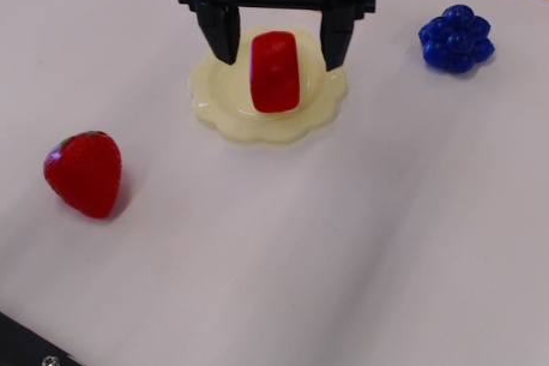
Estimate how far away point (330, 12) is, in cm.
35.7
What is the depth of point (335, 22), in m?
0.362
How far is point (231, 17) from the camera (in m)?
0.389
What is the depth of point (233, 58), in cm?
39.9
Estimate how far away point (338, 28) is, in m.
0.365
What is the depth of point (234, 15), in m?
0.394
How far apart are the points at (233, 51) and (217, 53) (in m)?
0.010
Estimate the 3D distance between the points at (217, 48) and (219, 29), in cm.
1.6
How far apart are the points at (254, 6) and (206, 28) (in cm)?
2.7
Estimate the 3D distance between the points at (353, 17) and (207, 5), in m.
0.072
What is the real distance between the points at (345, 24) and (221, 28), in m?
0.065
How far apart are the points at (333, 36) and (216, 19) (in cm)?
6.0
